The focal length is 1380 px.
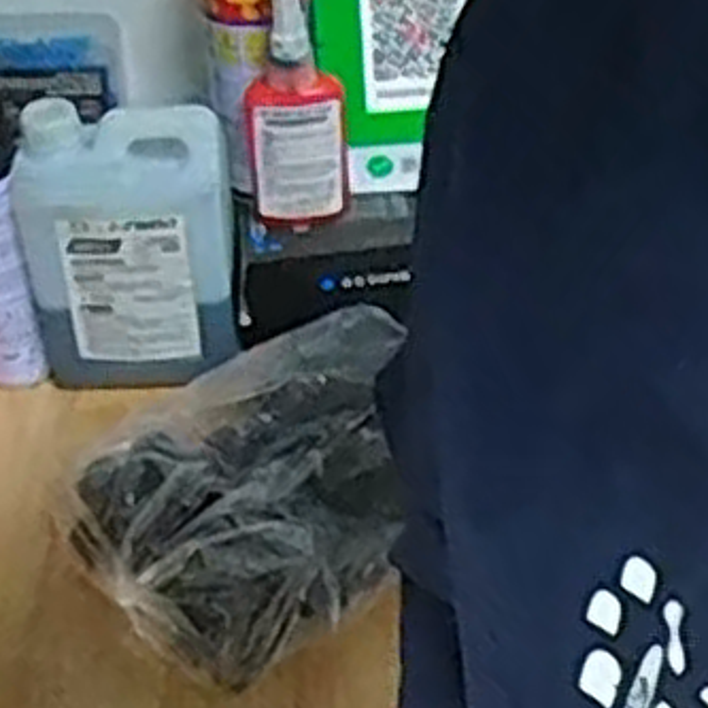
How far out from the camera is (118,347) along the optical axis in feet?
2.73

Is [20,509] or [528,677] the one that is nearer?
[528,677]

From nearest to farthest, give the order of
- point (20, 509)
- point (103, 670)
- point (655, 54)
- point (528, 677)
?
point (655, 54), point (528, 677), point (103, 670), point (20, 509)

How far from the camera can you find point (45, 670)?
0.70 m

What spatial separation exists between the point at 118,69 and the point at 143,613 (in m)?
0.32

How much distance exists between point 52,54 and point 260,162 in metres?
0.14

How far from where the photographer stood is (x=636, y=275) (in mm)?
266

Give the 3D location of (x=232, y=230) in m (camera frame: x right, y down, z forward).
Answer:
(-0.071, -0.072, 0.806)

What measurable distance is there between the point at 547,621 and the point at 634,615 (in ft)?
0.07

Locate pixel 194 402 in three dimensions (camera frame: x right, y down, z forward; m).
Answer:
(-0.086, 0.026, 0.740)

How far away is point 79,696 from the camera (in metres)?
0.69

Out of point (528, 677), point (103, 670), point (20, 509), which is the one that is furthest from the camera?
point (20, 509)

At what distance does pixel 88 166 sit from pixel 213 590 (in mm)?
254

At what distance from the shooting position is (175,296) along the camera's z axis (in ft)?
2.62

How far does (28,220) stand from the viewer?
77.9 cm

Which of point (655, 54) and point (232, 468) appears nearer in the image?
point (655, 54)

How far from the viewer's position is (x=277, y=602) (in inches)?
26.47

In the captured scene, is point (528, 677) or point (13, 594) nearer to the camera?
point (528, 677)

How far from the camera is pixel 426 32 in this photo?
2.635 feet

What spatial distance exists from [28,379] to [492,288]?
1.986 ft

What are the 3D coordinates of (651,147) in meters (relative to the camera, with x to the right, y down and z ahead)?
(0.055, -0.039, 0.267)

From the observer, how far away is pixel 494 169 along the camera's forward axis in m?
0.30

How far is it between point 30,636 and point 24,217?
23.7 centimetres
